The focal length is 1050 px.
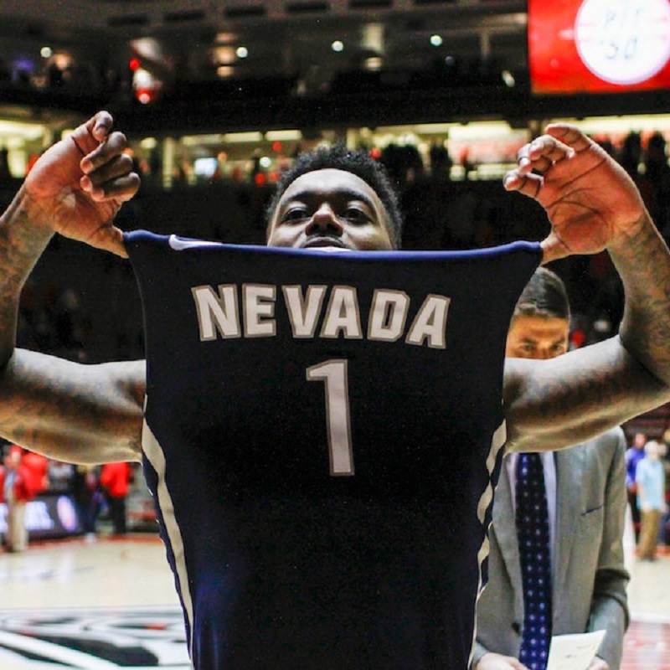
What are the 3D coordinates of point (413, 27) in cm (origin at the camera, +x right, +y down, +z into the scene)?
(171, -672, 2284)

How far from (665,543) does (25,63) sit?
1803 cm

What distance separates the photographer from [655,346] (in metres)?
1.44

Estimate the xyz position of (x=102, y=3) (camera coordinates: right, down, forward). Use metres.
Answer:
(-5.32, -7.58, 23.97)

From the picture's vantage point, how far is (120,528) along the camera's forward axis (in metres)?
15.6

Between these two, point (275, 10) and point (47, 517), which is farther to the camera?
point (275, 10)

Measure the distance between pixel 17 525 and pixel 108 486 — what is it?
2325mm

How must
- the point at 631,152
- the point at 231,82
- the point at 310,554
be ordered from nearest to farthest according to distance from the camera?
the point at 310,554, the point at 631,152, the point at 231,82

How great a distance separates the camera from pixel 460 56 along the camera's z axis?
882 inches

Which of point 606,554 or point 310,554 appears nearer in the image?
point 310,554

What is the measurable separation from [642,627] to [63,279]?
50.5 ft

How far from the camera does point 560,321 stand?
2367mm

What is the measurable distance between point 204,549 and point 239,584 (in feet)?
0.23

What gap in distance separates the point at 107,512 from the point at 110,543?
7.77 ft

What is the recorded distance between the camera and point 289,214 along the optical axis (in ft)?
4.90

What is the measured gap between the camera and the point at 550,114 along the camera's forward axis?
1972 cm

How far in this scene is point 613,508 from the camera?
7.71 feet

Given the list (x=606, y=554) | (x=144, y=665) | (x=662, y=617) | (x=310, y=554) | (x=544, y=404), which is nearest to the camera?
(x=310, y=554)

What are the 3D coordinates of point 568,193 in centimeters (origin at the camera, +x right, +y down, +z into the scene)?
(32, -19, 142)

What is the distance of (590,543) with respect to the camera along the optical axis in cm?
223

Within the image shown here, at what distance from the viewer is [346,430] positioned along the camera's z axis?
123 cm

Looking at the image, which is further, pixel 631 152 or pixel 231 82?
pixel 231 82

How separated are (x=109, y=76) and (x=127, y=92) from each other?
725mm
